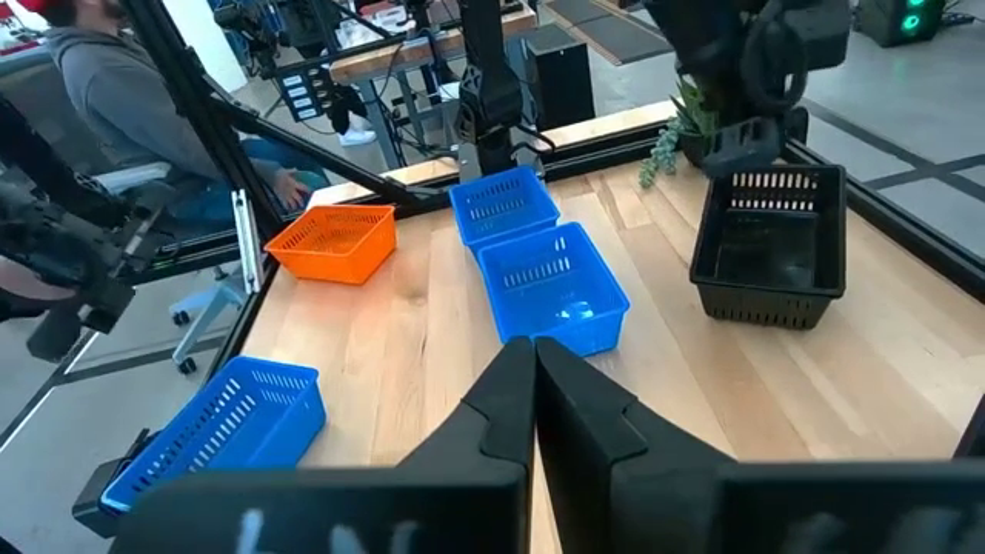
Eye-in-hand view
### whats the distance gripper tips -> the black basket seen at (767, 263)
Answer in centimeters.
~44.9 cm

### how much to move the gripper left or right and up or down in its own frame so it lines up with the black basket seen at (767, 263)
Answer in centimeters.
right 25.4 cm and down 10.1 cm

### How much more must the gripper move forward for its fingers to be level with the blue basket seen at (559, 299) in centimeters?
~39.3 cm

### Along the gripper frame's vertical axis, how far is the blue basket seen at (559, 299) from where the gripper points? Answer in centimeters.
down 15.3 cm

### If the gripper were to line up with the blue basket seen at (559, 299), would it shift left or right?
right

